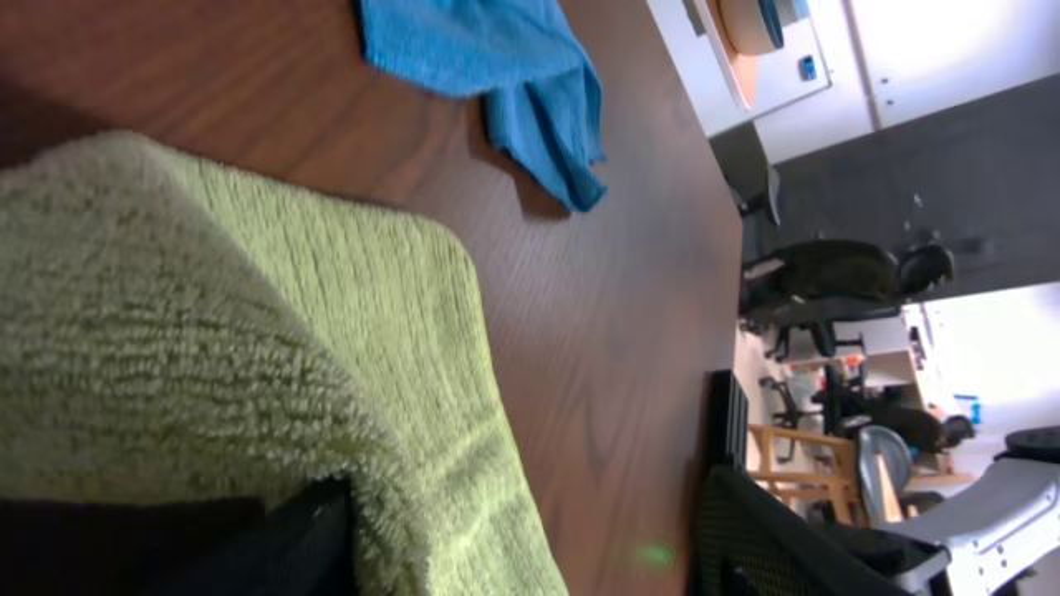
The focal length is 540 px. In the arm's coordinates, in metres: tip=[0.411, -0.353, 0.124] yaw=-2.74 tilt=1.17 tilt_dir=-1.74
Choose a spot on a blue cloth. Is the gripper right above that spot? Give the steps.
Blue cloth: at (494, 48)
Spot straight below the gripper: (202, 507)
Offset right in the image ≈ 0.087 m
Offset up in the image ≈ 0.261 m
Image right, in the arm's axes = (cos(yaw), sin(yaw)) = (cos(-2.74), sin(-2.74)) = (-0.920, -0.391)
Image up, in the arm's axes = (-sin(yaw), cos(yaw)) = (0.391, -0.920)
Move = offset right · image right + offset up · image up = 0.087 · (-0.920, -0.391) + 0.261 · (0.391, -0.920) = (0.022, -0.274) m
New position = tip + move = (0.411, -0.353) + (0.022, -0.274) = (0.433, -0.627) m
Length of the move = √(0.022² + (-0.274)²) = 0.275 m
Lined up (within 0.02 m)? 0.275 ≥ 0.02, so no
